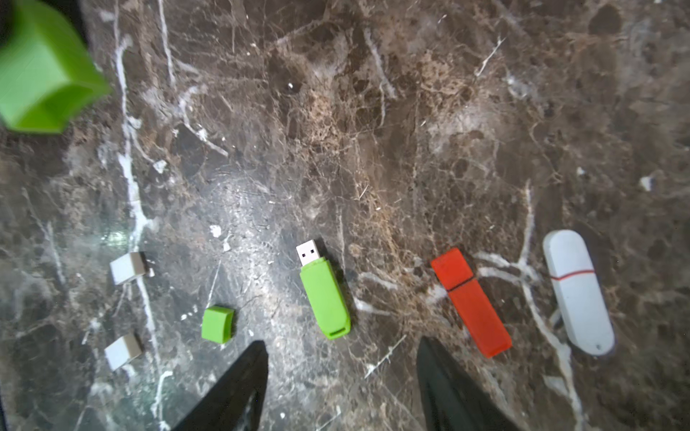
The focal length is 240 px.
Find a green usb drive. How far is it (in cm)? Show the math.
Pixel: (324, 295)
Endpoints: (307, 295), (337, 284)
Size in pixels = sqrt((337 - 307)**2 + (295 - 284)**2) = 32 px
Physical size ~ 2.0 cm
Distance from the camera = focal length * physical size / size in pixels = 240 * 2.0 / 32 = 15.0 cm
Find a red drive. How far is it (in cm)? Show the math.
Pixel: (482, 322)
Endpoints: (457, 311), (485, 295)
Size in pixels = sqrt((485 - 457)**2 + (311 - 295)**2) = 32 px
Physical size ~ 1.7 cm
Distance from the camera = focal length * physical size / size in pixels = 240 * 1.7 / 32 = 12.8 cm
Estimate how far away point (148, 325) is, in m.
0.171
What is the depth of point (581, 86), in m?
0.135
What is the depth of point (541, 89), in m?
0.138
